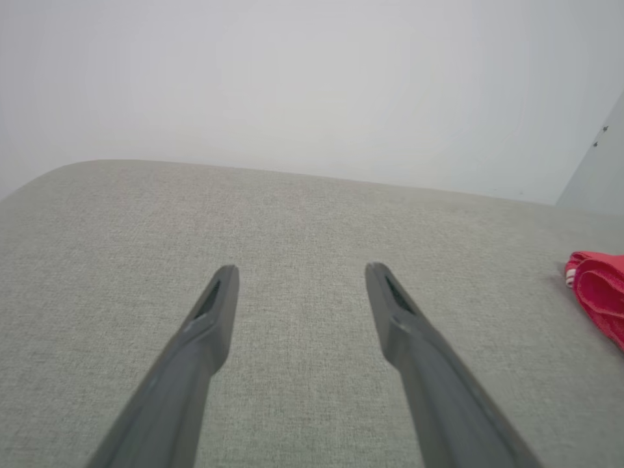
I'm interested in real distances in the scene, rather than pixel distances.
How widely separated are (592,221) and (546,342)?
0.346 meters

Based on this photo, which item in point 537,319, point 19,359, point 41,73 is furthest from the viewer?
point 41,73

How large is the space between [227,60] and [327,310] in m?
0.501

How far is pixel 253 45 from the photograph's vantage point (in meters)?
0.536

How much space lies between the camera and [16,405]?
0.176m

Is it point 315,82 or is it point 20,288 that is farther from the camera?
point 315,82

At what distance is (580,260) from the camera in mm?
329

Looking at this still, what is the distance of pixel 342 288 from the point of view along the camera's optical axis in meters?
0.277

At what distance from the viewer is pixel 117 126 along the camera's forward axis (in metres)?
0.600

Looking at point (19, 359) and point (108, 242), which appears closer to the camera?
point (19, 359)

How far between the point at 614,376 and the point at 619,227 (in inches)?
14.37

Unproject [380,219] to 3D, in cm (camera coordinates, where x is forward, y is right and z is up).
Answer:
(38.3, 8.2, 1.9)

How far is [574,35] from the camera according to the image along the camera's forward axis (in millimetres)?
559

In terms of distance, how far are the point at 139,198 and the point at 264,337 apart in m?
0.252

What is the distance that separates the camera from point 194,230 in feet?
1.064

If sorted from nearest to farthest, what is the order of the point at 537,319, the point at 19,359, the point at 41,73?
the point at 19,359
the point at 537,319
the point at 41,73

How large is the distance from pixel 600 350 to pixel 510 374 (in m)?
0.100

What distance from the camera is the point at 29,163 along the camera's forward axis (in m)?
0.629

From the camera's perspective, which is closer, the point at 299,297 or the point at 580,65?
the point at 299,297

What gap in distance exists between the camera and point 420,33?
54.1 centimetres

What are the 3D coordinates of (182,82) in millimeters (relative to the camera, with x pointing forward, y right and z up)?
(565, -238, 281)

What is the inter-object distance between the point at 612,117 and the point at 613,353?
0.663 m

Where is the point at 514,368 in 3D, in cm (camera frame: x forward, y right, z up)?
(23.9, 15.1, -10.1)
